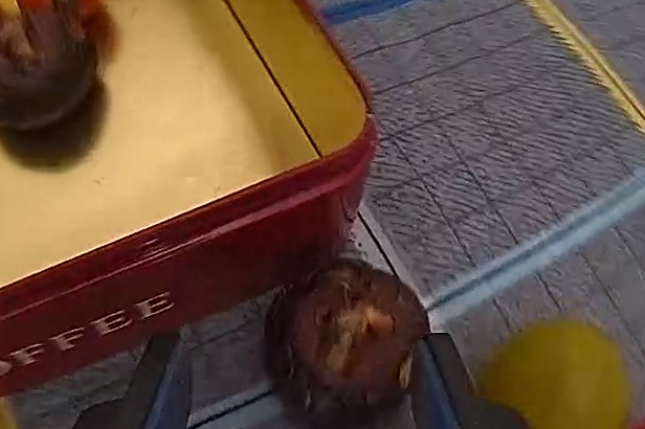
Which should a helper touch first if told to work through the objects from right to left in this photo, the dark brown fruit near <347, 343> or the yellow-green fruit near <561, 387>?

the yellow-green fruit

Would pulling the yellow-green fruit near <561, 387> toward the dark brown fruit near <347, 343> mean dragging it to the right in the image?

no

